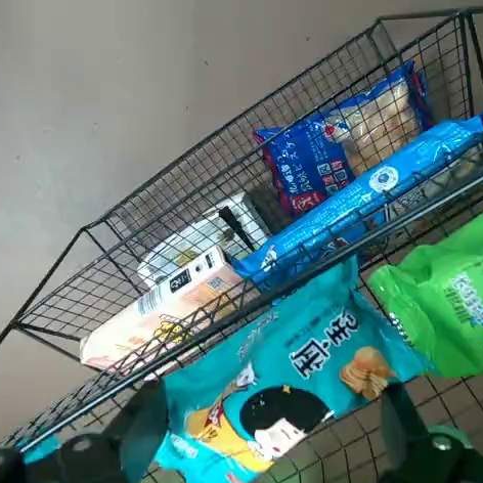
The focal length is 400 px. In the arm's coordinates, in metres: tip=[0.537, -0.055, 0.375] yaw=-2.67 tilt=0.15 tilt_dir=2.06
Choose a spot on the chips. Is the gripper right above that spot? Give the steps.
Chips: at (275, 374)
Where the gripper would land: (276, 386)
Offset right in the image: about 0.001 m
Offset up in the image: about 0.017 m
Image right, in the arm's axes = (cos(yaw), sin(yaw)) = (cos(-2.67), sin(-2.67)) = (-0.891, -0.454)
Image up, in the arm's axes = (-sin(yaw), cos(yaw)) = (0.454, -0.891)
Move = offset right * image right + offset up * image up = 0.001 * (-0.891, -0.454) + 0.017 * (0.454, -0.891) = (0.007, -0.016) m
Target = tip + move = (0.537, -0.055) + (0.007, -0.016) = (0.544, -0.071) m
Distance to move = sqrt(0.007^2 + (-0.016)^2) = 0.017 m
Lined up (within 0.02 m)? 0.017 < 0.02, so yes
